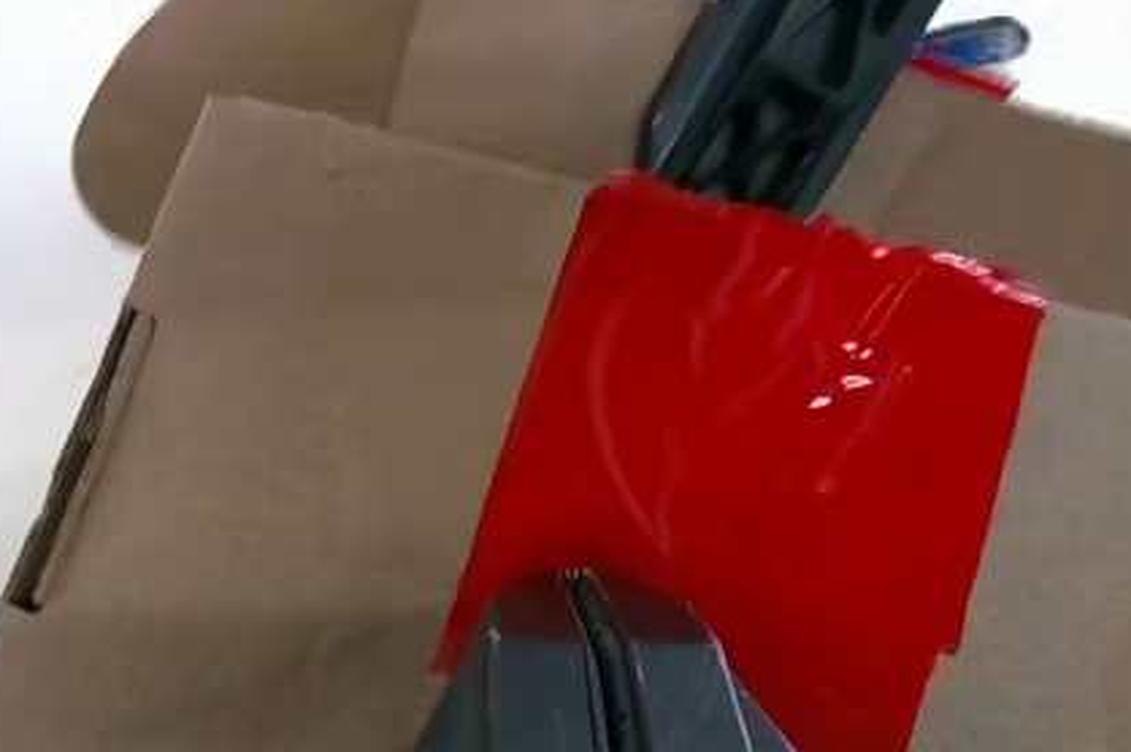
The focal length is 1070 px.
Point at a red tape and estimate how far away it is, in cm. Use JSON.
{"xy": [767, 407], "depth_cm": 9.8}
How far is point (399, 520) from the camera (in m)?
0.11
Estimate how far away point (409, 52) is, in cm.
16.0
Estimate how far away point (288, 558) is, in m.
0.11
